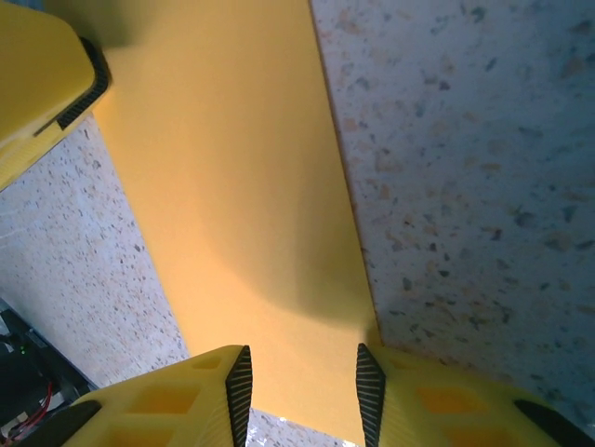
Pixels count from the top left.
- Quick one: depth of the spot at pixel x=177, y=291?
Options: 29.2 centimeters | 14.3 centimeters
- 14.3 centimeters
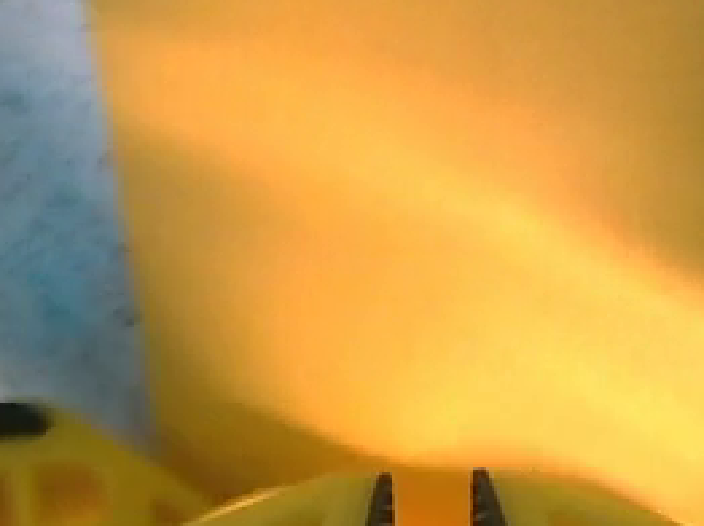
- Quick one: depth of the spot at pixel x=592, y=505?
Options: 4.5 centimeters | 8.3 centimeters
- 8.3 centimeters
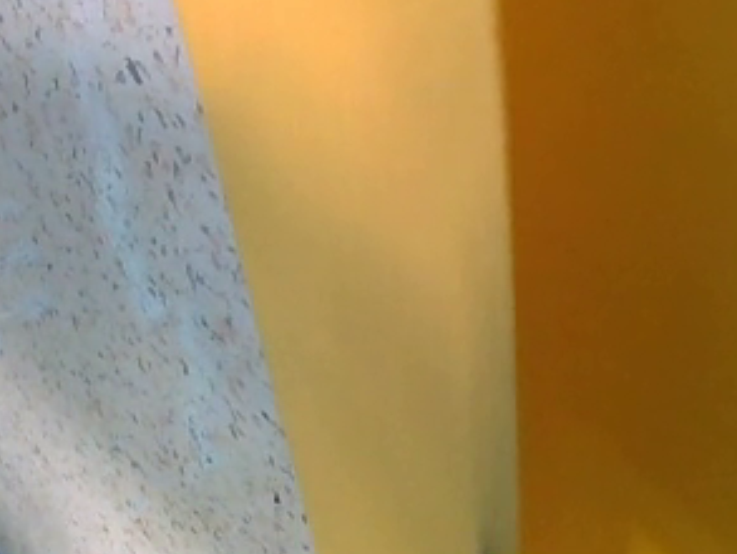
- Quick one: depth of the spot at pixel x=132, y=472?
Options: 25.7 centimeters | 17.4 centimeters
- 25.7 centimeters
